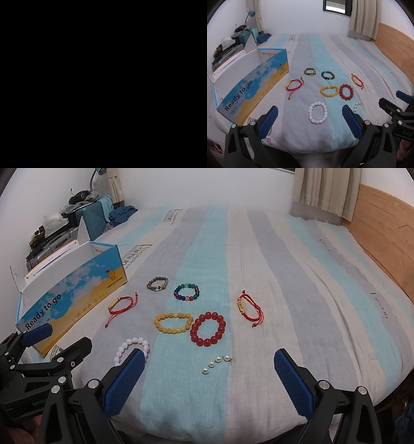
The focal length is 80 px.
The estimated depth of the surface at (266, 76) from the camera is 253 mm.
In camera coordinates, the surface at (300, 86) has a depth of 314 mm.
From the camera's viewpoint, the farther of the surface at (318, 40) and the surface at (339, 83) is the surface at (318, 40).
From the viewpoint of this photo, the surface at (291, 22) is 925 mm away.
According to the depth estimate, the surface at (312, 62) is 471 mm from the camera.
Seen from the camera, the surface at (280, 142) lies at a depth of 170 mm.
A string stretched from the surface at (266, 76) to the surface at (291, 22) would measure 1151 mm.
